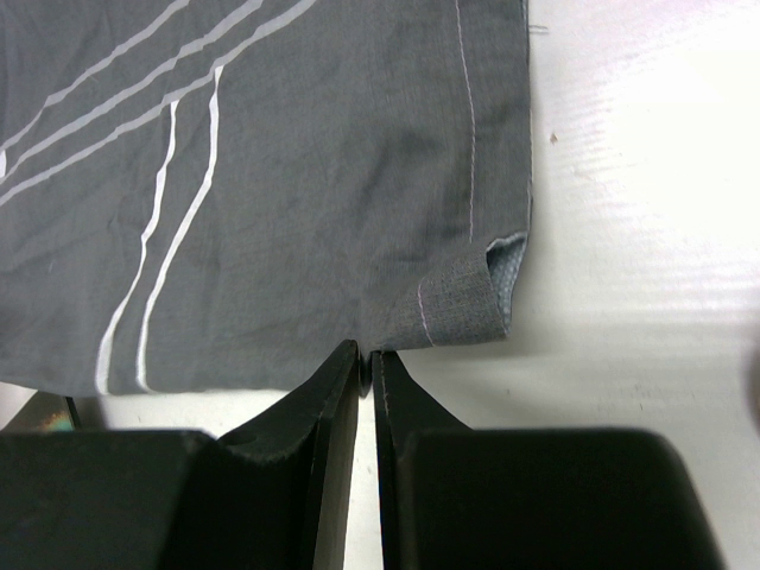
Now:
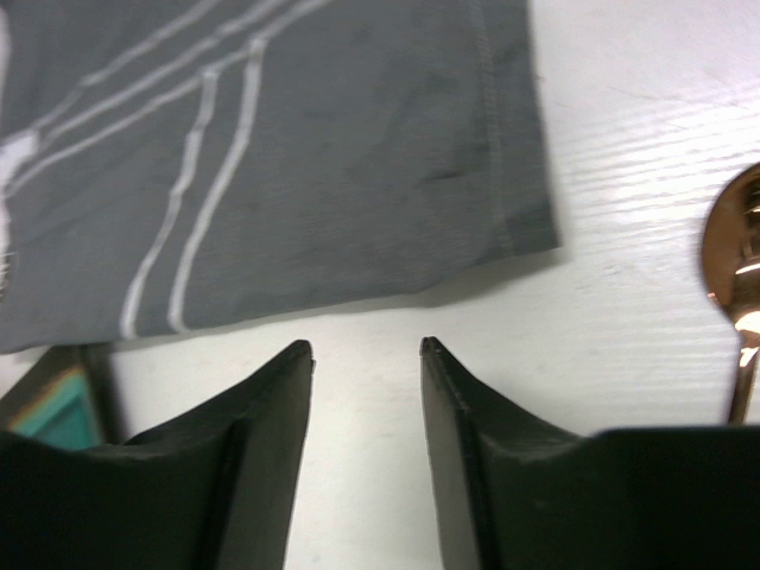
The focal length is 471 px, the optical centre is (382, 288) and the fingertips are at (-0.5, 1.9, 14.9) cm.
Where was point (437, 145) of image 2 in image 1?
[411, 218]
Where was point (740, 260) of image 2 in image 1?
out of view
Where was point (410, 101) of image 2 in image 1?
[381, 160]
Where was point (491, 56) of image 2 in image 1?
[475, 114]
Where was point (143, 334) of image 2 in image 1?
[115, 392]
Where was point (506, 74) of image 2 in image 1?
[494, 138]
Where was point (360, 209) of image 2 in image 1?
[327, 282]
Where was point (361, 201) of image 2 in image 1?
[329, 272]
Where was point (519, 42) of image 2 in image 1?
[514, 99]
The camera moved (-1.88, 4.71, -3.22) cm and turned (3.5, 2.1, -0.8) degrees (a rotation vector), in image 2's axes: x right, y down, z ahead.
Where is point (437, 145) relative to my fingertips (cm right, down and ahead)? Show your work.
Same point in image 1: (411, 218)
Lens distortion: small
With the camera's turn undone = (411, 218) rotated by (-3.5, -2.1, 0.8) degrees = (394, 248)
Parallax in y = 248 - 145 = 103 px
Pixels from centre = 248 - 288 = -40 px
Depth = (focal length * move down - pixels from centre * move ahead) / parallax = (471 * 4.71 - (-40) * (-3.22)) / 103 = (2218.41 - 128.8) / 103 = 2089.61 / 103 = 20.3 cm
Right of the camera = (x - centre x) * depth / focal length = (437 - 382) * 20.3 / 471 = 2.4 cm
Down from the camera = (y - centre y) * depth / focal length = (145 - 288) * 20.3 / 471 = -6.2 cm
From the fingertips = (right, down, depth) - fingertips = (2.4, -6.2, 20.3) - (-0.5, 1.9, 14.9) = (2.9, -8.1, 5.4) cm
Between the fingers? no
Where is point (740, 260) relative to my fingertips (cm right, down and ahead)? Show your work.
Same point in image 1: out of view, so can't triangulate
Depth by eye ≈ 14.6 cm
Right of the camera ≈ 11.3 cm
Down from the camera ≈ -0.9 cm
From the fingertips = (right, down, depth) - fingertips = (11.3, -0.9, 14.6) - (-0.5, 1.9, 14.9) = (11.8, -2.8, -0.3) cm
Between the fingers? no
